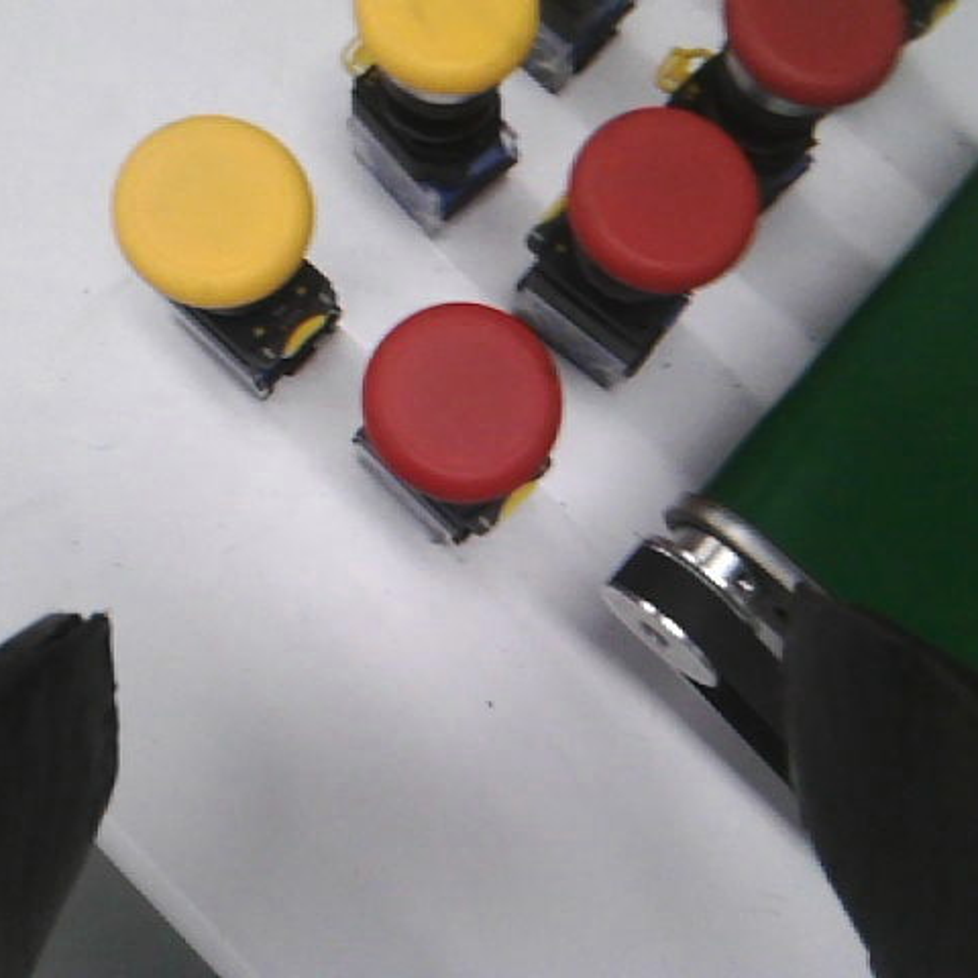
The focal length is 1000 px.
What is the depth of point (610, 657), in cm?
25.2
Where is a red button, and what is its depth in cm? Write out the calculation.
Pixel: (461, 382)
Edge pixels: (363, 403), (561, 403)
Size in pixels = 561 - 363 = 198 px
Real size ~ 3.7 cm
Distance from the camera = focal length * real size / size in pixels = 1000 * 3.7 / 198 = 18.7 cm
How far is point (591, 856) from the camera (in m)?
0.242
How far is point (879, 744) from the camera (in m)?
0.093
